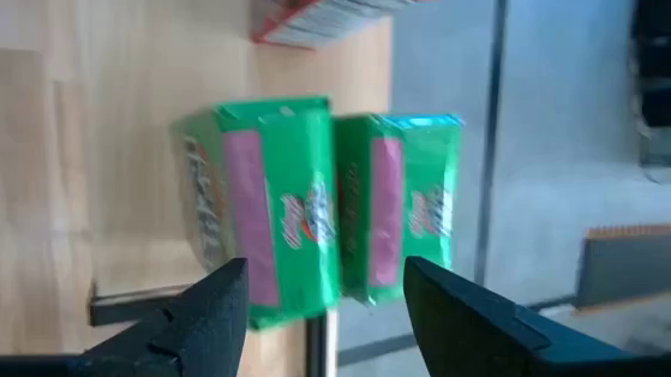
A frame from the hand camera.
Where does the green box at [262, 217] sit relative to the end effector, in its frame, along all three axes in cm?
Answer: 2.0 cm left, 1.1 cm up, 1.3 cm forward
